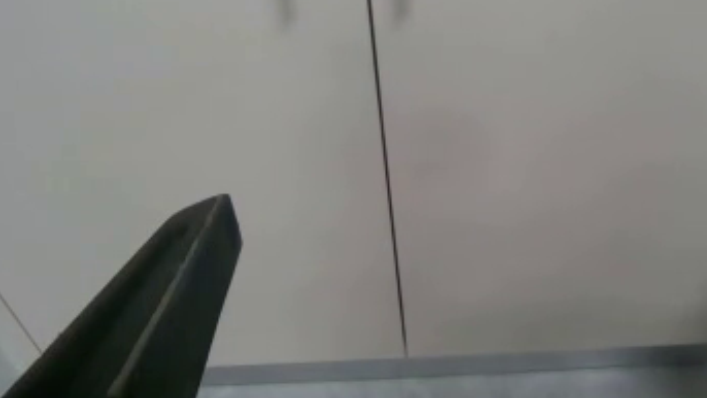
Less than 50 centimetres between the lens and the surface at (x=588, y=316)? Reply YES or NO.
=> NO
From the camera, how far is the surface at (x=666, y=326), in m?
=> Roughly 0.690 metres
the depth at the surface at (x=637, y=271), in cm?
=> Roughly 63.8 centimetres
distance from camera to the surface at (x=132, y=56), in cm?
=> Roughly 52.8 centimetres
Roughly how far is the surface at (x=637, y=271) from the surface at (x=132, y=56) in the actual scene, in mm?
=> Roughly 492 millimetres
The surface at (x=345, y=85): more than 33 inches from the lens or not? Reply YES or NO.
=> NO
